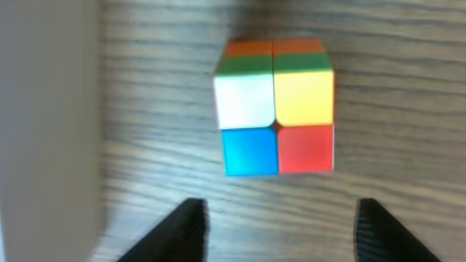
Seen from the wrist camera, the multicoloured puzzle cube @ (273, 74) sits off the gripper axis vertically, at 1 cm up.
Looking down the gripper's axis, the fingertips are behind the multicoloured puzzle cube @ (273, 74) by 7 cm.
